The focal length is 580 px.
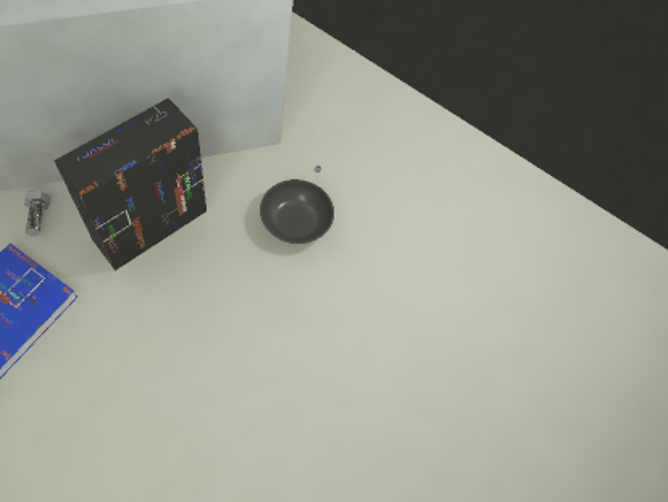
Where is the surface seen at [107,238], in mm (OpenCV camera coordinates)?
(-281, -16, 691)

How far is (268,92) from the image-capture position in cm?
78.3

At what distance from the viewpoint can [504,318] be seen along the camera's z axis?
0.813 meters

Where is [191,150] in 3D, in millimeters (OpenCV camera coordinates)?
(-174, -122, 681)

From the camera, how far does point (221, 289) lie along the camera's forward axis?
0.775 meters

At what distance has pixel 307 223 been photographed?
2.736 feet

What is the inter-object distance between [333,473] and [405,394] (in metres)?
0.131

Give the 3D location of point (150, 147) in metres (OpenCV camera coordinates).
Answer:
(-0.210, -0.118, 0.636)

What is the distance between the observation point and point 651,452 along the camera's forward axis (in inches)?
29.88

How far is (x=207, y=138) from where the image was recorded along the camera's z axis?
829 millimetres

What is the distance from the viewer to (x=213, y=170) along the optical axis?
33.82 inches

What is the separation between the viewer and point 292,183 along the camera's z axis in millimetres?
836

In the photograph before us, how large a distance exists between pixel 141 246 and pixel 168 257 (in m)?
0.041

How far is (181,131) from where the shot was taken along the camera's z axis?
2.136 feet
